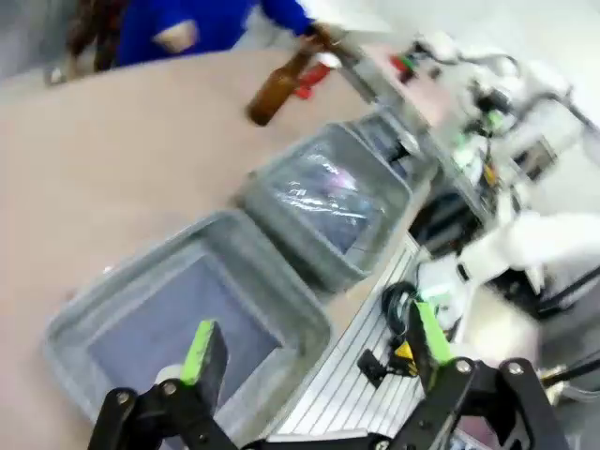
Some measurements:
From this vantage point, how far off is point (537, 37) in meters? Just the number.
2.19
From this vantage point, how far off is point (45, 43) in meters? Just the number.
1.24
From this vantage point, how far off is point (509, 236) in meters? Just the number.
0.72
From this vantage point, how far off is point (486, 381) in meters? Just the number.
0.09
